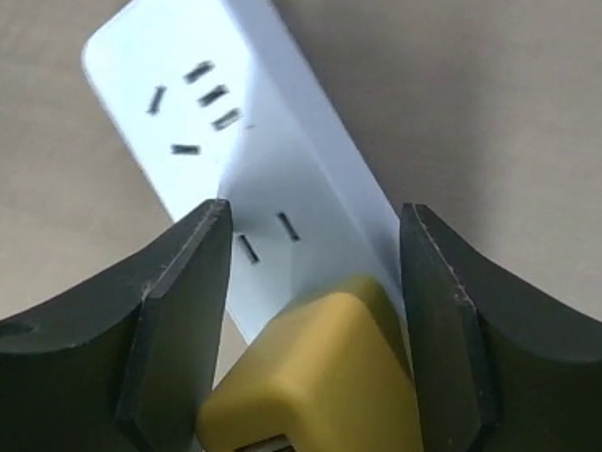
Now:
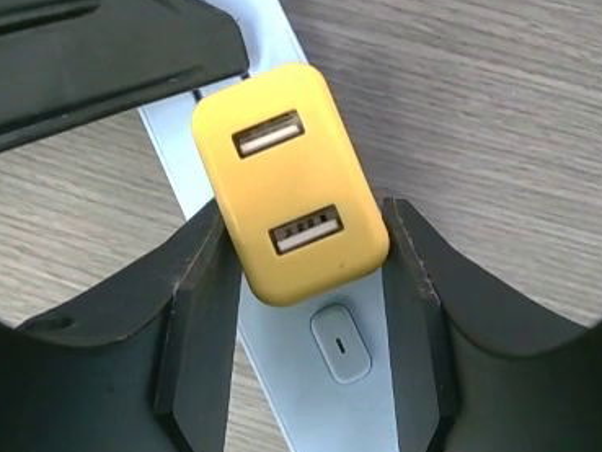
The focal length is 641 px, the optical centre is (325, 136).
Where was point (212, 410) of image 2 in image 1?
on the gripper
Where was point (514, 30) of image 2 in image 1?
hidden
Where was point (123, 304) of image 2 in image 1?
on the gripper
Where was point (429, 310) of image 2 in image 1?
on the gripper
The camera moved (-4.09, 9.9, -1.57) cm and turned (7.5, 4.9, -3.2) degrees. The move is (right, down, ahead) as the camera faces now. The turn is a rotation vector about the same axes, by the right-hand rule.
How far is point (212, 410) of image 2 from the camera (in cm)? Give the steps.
Match in image 1: it moves with the camera, so can't triangulate
Depth ≈ 10.4 cm
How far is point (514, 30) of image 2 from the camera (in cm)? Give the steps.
Match in image 1: hidden, so can't triangulate
Depth ≈ 18.6 cm
